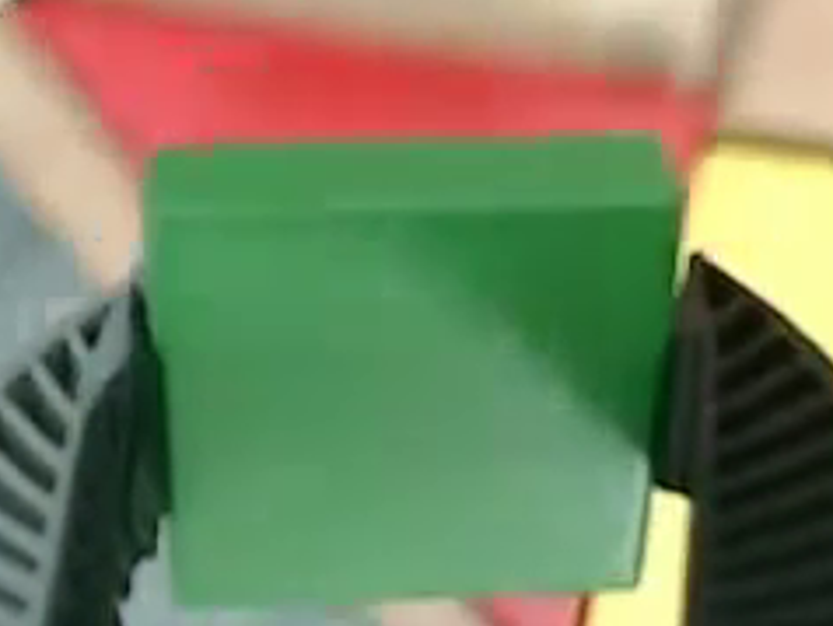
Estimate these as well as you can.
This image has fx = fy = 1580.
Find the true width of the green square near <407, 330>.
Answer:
The real width of the green square near <407, 330> is roughly 38 millimetres.
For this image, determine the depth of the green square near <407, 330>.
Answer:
The camera sees the green square near <407, 330> at a depth of 119 millimetres.
